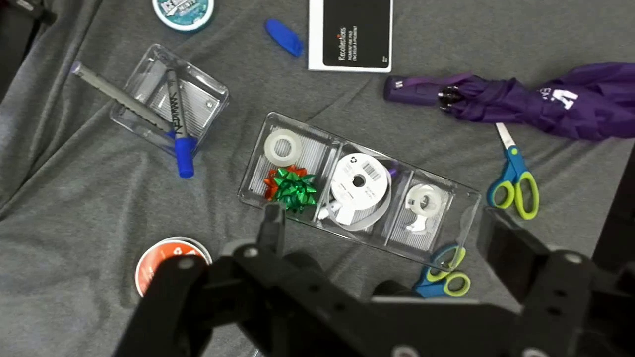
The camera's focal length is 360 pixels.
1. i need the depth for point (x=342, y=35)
The camera is 52.3 cm from point (x=342, y=35).
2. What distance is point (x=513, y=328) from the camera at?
It's about 7.6 cm away.
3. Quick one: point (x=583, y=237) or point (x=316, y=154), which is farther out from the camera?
Point (x=583, y=237) sits farther back.
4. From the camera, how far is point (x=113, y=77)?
Around 49.7 cm.
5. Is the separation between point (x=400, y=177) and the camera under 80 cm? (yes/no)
Yes
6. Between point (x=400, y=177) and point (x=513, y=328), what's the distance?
Straight line: 49.3 cm.
